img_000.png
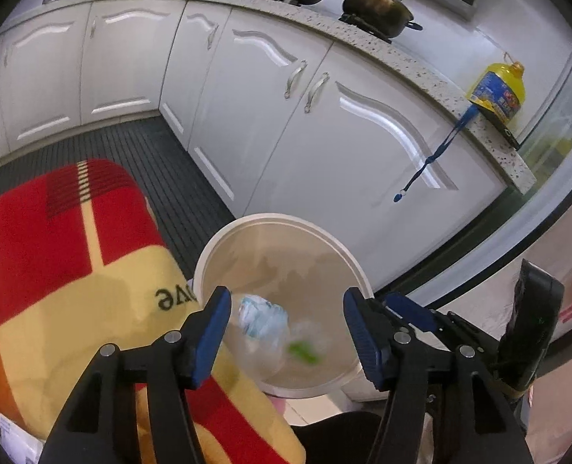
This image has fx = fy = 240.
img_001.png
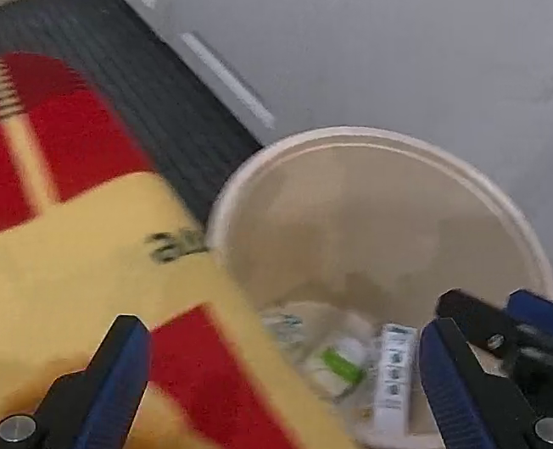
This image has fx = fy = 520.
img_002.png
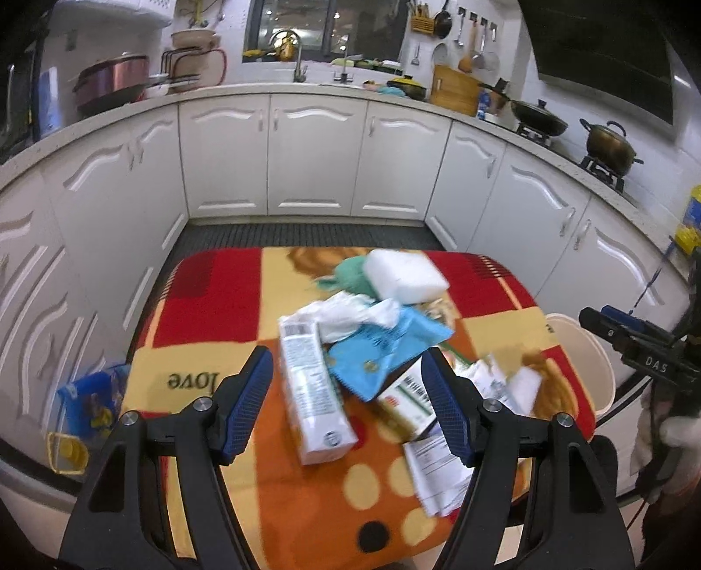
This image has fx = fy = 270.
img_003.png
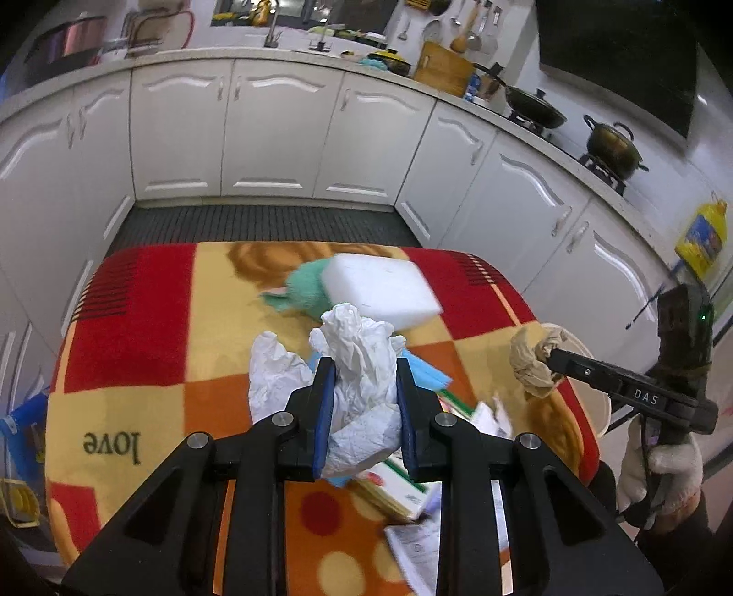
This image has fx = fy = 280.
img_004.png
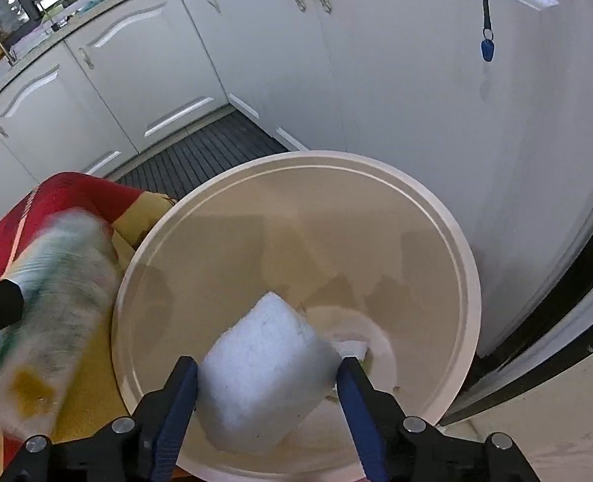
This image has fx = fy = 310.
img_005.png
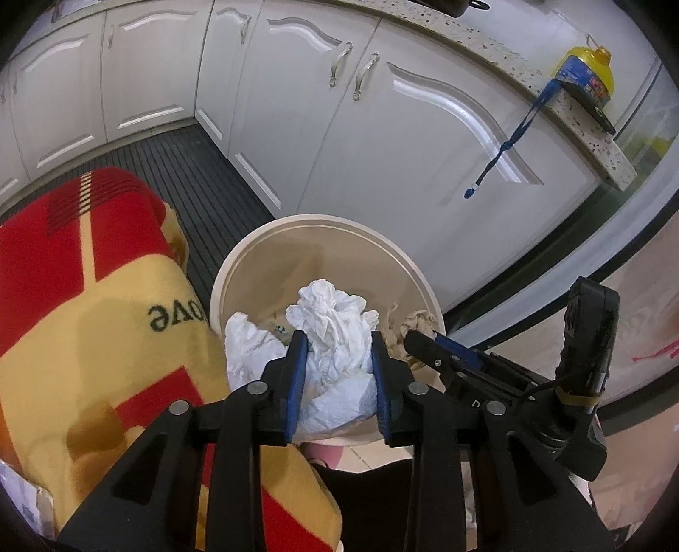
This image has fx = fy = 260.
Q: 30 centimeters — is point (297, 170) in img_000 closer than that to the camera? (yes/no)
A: No
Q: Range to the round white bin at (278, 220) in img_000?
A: Approximately 36.3 centimeters
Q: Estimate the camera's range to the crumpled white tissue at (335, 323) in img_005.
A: Approximately 11.7 centimeters
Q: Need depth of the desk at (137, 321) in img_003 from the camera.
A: Approximately 19.5 centimeters
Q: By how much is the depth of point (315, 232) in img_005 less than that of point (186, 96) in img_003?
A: 40.0 centimeters
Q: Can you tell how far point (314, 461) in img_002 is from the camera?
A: Approximately 17.8 centimeters
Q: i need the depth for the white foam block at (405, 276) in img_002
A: Approximately 26.3 centimeters
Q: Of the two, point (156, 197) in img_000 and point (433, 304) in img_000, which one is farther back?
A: Point (156, 197) in img_000
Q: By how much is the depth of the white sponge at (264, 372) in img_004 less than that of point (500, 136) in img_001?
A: 44.7 centimeters
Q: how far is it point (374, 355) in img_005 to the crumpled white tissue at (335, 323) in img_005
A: Approximately 2.5 centimeters
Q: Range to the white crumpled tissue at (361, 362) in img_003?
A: Approximately 11.3 centimeters
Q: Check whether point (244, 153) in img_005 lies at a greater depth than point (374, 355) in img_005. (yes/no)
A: Yes
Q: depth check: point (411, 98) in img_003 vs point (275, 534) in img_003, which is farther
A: Point (411, 98) in img_003
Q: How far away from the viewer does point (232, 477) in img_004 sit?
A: Approximately 12.4 centimeters
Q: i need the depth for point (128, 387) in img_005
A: Approximately 10.6 centimeters
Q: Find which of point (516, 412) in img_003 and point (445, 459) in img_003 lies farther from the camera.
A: Point (516, 412) in img_003
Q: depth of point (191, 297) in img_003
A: Approximately 23.2 centimeters
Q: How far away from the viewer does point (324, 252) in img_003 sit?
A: Approximately 33.0 centimeters
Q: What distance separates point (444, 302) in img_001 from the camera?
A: Approximately 21.3 centimeters
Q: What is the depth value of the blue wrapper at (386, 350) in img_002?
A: Approximately 23.8 centimeters
